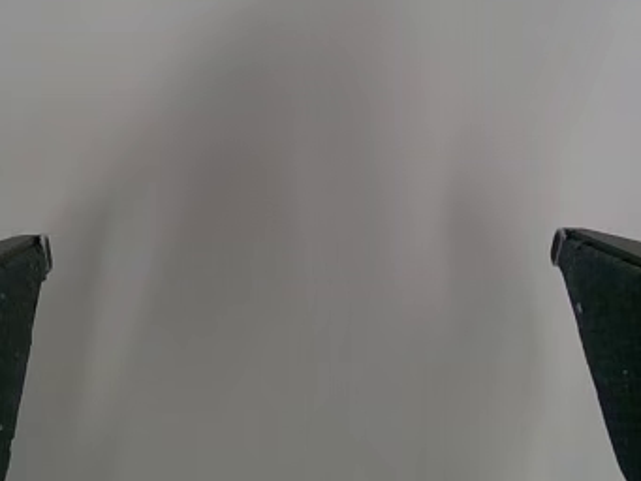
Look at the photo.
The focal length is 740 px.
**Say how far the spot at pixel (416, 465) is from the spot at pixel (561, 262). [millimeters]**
Straight line: 51 mm.

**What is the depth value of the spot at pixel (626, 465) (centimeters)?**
Maybe 9 cm.

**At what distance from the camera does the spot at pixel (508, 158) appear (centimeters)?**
18 cm or so.

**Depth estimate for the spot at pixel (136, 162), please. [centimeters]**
That's 16 cm.

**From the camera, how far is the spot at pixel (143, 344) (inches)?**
5 in, roughly.

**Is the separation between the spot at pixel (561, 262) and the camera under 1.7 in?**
no

